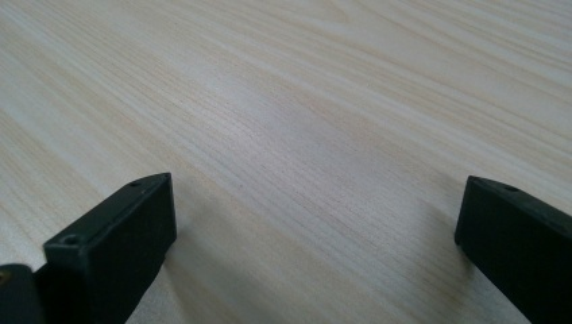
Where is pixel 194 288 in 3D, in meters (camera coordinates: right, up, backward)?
(-0.029, -0.040, -0.094)

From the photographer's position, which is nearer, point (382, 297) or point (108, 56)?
point (382, 297)

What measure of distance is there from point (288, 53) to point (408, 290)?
10.9 cm

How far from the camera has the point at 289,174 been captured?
110 millimetres

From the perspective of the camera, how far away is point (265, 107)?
12.4 cm

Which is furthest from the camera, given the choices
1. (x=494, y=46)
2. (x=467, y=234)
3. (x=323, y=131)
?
(x=494, y=46)

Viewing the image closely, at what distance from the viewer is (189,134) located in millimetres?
118

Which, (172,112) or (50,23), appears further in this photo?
(50,23)

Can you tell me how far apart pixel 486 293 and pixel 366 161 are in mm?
57

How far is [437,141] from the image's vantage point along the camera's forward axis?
116mm

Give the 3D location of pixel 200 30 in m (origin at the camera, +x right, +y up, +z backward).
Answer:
(-0.042, 0.066, -0.144)

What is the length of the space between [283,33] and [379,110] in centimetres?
6.1

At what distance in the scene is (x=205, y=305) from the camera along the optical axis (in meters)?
0.091

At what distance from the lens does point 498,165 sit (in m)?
0.111

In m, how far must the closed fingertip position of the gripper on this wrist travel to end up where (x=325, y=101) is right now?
0.037

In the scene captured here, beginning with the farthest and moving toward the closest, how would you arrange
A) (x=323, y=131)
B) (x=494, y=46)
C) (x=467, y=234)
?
(x=494, y=46)
(x=323, y=131)
(x=467, y=234)

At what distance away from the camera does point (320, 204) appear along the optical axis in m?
0.105

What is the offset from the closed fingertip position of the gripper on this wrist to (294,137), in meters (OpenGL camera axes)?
(-0.005, 0.019, -0.005)

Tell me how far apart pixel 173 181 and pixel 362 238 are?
71 millimetres

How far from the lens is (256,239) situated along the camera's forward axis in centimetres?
10.0

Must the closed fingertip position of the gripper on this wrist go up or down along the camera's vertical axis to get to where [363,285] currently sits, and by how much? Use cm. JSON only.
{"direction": "down", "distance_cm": 3.1}

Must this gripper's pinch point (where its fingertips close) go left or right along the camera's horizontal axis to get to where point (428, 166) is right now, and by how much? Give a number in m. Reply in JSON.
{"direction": "right", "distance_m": 0.046}

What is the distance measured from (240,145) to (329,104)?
41 millimetres

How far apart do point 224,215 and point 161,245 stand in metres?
0.029

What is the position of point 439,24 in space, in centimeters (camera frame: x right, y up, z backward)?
(7.7, 6.9, -14.5)

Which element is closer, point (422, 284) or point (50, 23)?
point (422, 284)

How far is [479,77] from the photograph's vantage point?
13.0 cm
